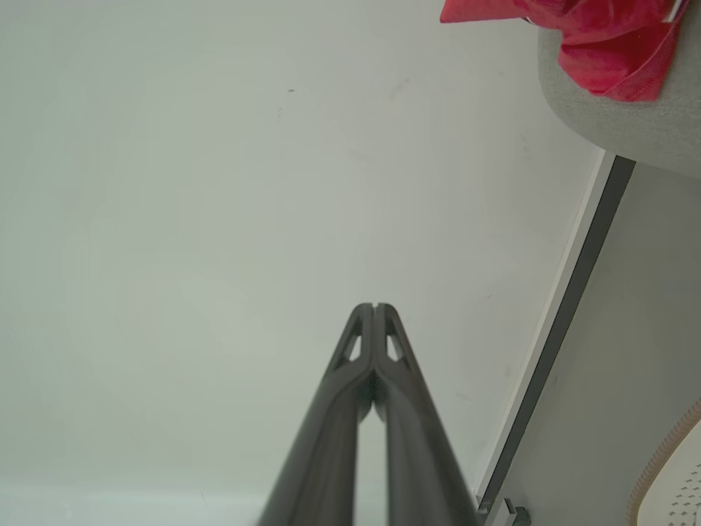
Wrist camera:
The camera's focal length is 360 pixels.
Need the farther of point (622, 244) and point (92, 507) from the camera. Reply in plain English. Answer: point (92, 507)
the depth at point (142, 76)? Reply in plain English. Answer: Its depth is about 55.6 centimetres.
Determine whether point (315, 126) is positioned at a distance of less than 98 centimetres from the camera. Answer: yep
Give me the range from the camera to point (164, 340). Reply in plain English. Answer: About 74.8 centimetres.
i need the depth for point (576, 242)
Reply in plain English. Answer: I'd say 65.3 centimetres.
